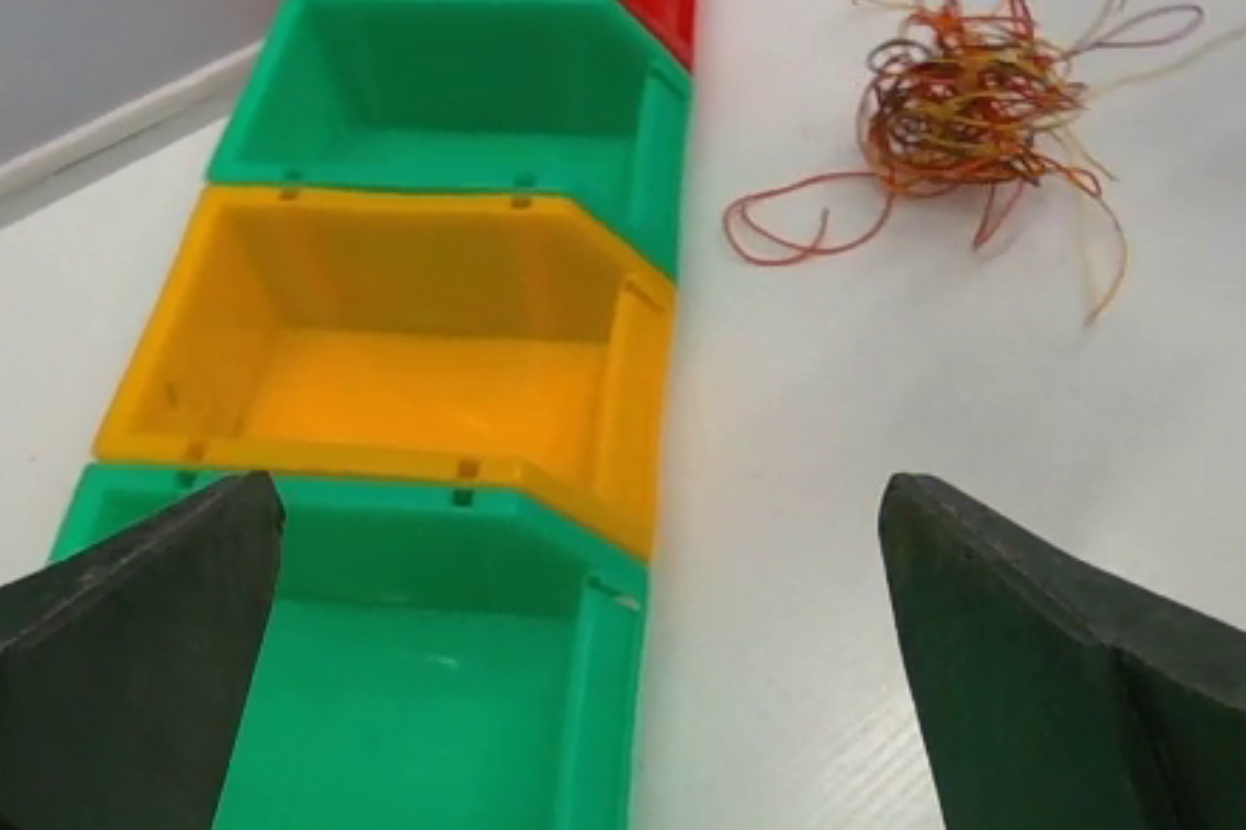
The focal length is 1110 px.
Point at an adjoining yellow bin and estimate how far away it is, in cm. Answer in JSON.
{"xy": [454, 341], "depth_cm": 46.2}
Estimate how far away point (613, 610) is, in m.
0.356
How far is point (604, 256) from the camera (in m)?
0.414
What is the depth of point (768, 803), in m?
0.355
